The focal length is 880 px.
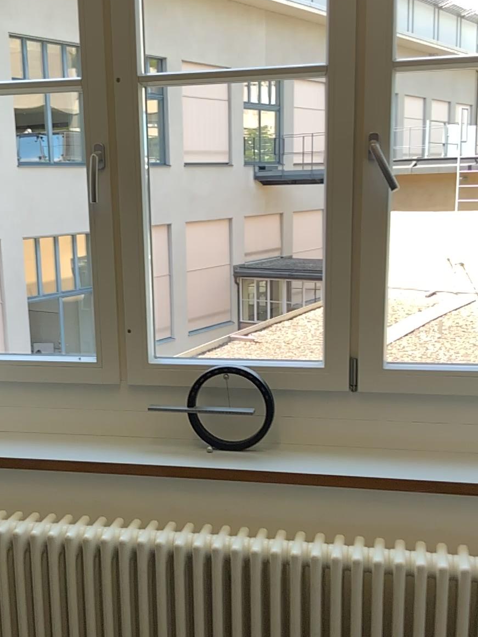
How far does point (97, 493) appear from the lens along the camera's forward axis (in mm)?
2221

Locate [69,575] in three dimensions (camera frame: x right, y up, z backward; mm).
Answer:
(-417, -633, -2103)

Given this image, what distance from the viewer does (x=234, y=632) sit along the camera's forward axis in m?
2.09

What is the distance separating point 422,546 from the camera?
204cm

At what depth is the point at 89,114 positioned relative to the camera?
219cm

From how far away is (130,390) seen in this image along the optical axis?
237cm

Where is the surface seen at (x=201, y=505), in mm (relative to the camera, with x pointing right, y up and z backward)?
(-95, -466, -2158)

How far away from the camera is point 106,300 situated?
2273 mm

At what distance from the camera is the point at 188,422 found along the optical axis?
236 cm

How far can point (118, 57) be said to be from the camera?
2173 millimetres

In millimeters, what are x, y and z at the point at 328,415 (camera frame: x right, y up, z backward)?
(232, -252, -2286)

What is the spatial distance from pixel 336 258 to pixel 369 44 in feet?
1.63

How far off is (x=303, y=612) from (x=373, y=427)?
1.65ft

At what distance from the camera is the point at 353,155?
7.03 feet
